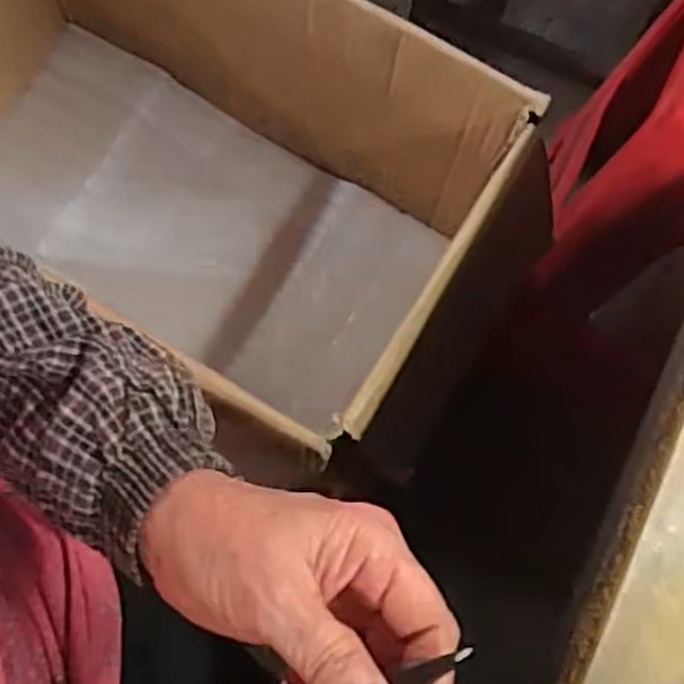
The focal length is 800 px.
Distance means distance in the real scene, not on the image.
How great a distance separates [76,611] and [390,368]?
8.76 inches

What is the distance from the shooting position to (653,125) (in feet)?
1.913

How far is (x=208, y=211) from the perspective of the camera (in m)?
0.748

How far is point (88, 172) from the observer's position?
748mm

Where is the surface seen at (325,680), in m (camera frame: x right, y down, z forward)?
(-0.006, 0.111, 0.263)

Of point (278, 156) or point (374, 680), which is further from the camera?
point (278, 156)

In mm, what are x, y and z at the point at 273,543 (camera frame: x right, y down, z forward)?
(-24, 69, 274)

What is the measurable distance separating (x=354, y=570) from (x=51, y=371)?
0.151 meters

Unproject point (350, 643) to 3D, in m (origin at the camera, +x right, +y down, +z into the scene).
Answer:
(0.002, 0.100, 0.267)

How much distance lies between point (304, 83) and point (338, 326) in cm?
21.0

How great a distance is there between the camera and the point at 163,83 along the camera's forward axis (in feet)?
2.570

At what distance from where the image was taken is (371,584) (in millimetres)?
280

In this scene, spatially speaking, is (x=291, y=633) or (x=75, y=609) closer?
(x=291, y=633)

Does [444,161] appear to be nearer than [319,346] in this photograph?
Yes

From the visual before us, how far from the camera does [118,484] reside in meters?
0.299

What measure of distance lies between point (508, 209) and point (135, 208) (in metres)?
0.344

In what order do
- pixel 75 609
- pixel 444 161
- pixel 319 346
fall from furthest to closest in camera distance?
pixel 319 346
pixel 444 161
pixel 75 609

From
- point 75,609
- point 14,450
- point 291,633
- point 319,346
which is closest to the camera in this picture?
point 291,633

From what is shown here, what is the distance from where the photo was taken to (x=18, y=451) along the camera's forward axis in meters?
0.315

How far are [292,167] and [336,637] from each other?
55.7 cm

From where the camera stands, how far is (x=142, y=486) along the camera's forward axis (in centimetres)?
29.4

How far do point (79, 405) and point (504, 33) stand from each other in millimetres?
888

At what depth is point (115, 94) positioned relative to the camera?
2.556 ft
